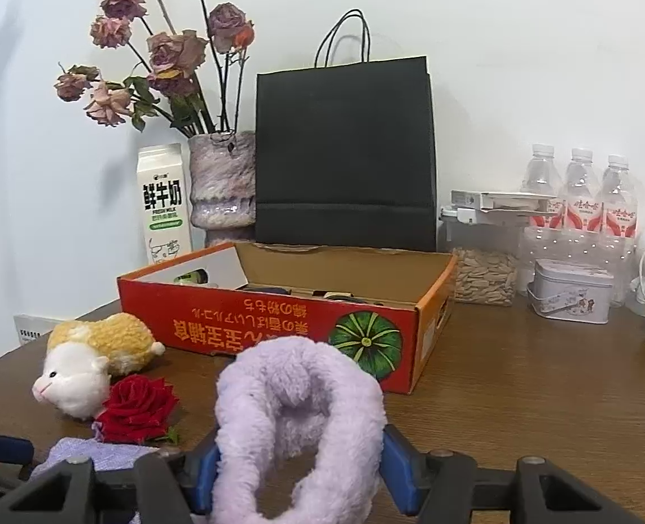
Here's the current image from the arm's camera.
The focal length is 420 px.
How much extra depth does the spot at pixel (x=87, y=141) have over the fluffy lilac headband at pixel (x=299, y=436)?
69.7 centimeters more distance.

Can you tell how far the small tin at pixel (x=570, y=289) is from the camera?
Estimated at 45.6 centimeters.

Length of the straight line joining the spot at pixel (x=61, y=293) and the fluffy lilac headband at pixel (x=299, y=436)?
Looks like 107.4 centimeters.

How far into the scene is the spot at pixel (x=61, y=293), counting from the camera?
96.2 centimeters, roughly.

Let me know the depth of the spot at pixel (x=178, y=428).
Depth: 26.7 centimeters.

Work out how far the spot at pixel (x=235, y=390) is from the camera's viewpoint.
Approximately 12.6 centimeters.

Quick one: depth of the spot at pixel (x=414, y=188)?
Maybe 52.0 centimeters.

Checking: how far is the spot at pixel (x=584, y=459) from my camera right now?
It's roughly 21.2 centimeters from the lens.

